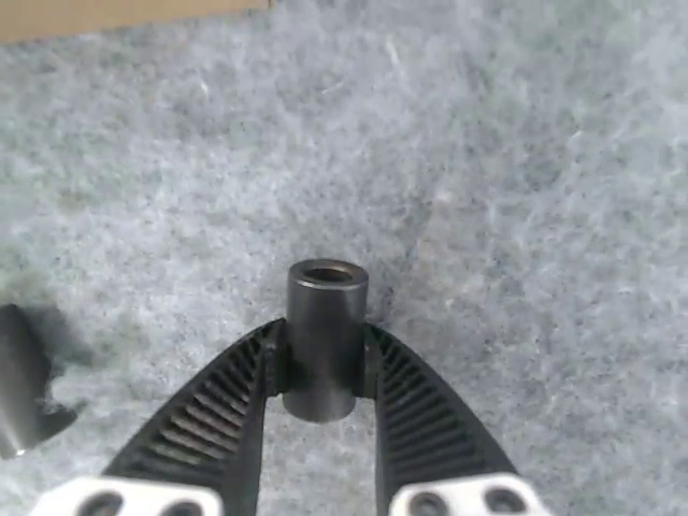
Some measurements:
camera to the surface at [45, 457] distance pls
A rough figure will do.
Close to 136 millimetres.
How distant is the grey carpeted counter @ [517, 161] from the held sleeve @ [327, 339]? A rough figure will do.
About 65 millimetres, straight-line.
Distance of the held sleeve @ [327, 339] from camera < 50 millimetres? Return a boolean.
false
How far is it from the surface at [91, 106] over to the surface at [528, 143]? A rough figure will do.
Straight line: 109 millimetres.
